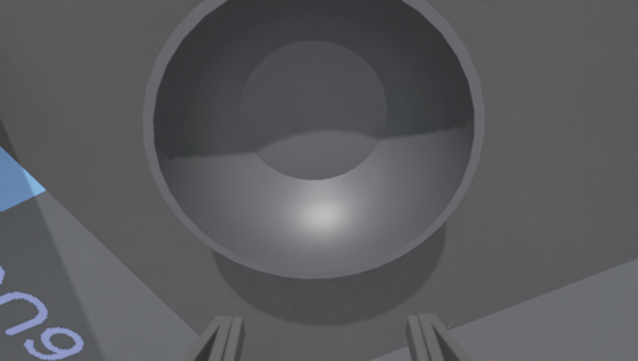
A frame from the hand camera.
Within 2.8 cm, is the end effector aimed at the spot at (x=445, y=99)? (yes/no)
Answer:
No.
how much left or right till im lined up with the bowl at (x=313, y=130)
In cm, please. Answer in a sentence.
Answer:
Lining my fingers up with the bowl takes a sideways move of 0.4 cm left.
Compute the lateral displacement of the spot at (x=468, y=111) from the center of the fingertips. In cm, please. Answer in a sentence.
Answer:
Compared with the fingertips, the spot at (x=468, y=111) sits off to the side by 4.4 cm right.
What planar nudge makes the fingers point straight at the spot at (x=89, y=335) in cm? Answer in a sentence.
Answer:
The alignment correction needed for the spot at (x=89, y=335) in the tool frame is 12.1 cm left and 10.4 cm down.
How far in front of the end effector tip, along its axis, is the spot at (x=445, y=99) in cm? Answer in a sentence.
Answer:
Only counting the approach direction, the spot at (x=445, y=99) is forward of the fingertip plane by 6.8 cm.
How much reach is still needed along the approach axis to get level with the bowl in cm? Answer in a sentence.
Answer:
The remaining forward travel before the fingers are even with the bowl is 8.4 cm.
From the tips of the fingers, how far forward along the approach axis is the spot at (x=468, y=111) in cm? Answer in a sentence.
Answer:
The axial distance from the jaws to the spot at (x=468, y=111) is 5.7 cm.
